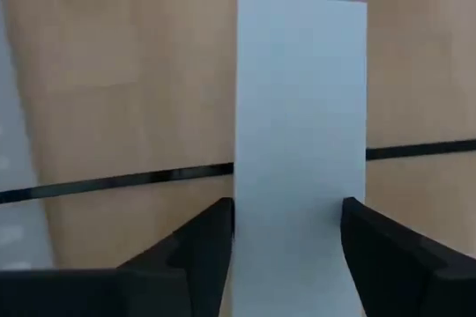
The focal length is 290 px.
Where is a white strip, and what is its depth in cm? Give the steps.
Pixel: (301, 164)
Opposite edges: (236, 157), (364, 160)
Size in pixels = sqrt((364 - 236)^2 + (160 - 157)^2) = 128 px
Physical size ≈ 4.8 cm
Distance from the camera = focal length * physical size / size in pixels = 290 * 4.8 / 128 = 10.9 cm
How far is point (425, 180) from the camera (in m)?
0.123
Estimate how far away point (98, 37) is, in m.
0.135
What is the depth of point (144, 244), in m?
0.127
